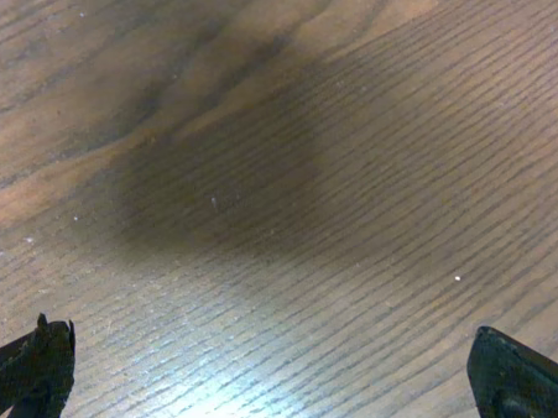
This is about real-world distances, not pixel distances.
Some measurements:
The direct distance between the point at (197, 207) and the point at (313, 15) works out to 104 mm.
The photo places the point at (313, 15) at a depth of 187 mm.
The point at (199, 360) has a depth from the camera of 169 mm.
The range from the camera to the point at (197, 207) is 175 mm.
